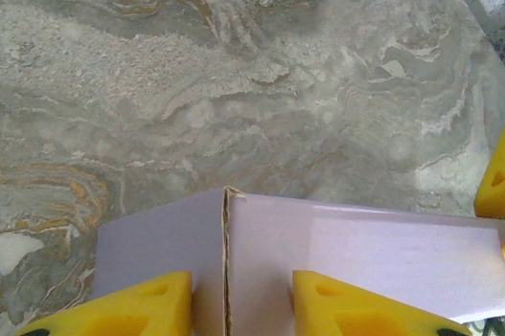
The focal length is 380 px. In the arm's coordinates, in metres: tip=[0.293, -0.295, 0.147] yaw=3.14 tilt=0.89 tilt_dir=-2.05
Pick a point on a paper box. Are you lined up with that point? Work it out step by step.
Paper box: pixel (241, 243)
Going straight down, the gripper lands at: (239, 294)
Offset right in the image ≈ -0.004 m
Offset up in the image ≈ 0.012 m
Image right, in the arm's axes = (cos(yaw), sin(yaw)) = (cos(3.14), sin(3.14)) = (-1.000, 0.002)
Image up, in the arm's axes = (-sin(yaw), cos(yaw)) = (-0.002, -1.000)
Move = offset right × image right + offset up × image up = -0.004 × (-1.000, 0.002) + 0.012 × (-0.002, -1.000) = (0.004, -0.012) m
Goal = tip + move = (0.293, -0.295) + (0.004, -0.012) = (0.297, -0.307) m
Distance to move = √(0.004² + (-0.012)²) = 0.013 m
Lined up (within 0.02 m)? 0.013 < 0.02, so yes
